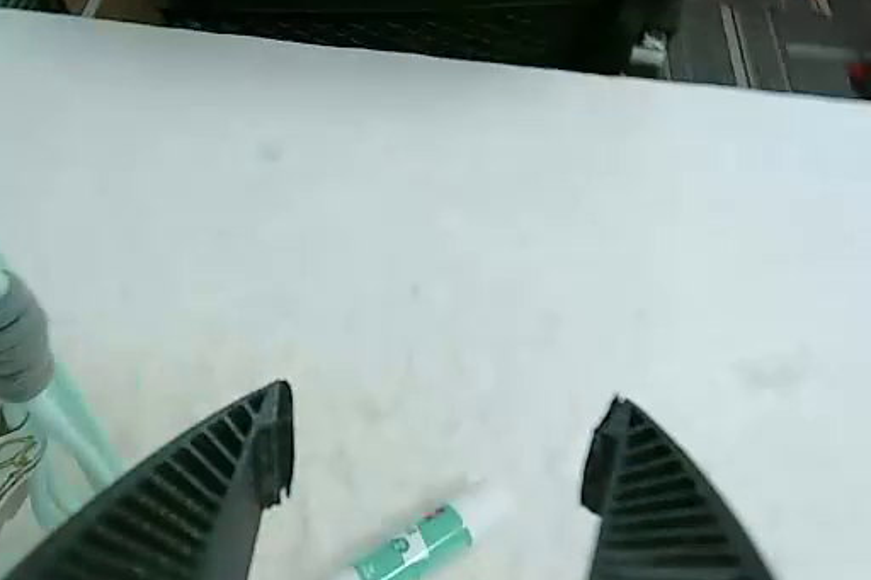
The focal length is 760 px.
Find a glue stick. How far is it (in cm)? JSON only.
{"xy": [421, 555], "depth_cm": 30.2}
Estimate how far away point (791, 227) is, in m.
0.408
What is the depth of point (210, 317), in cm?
38.5
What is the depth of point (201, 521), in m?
0.096
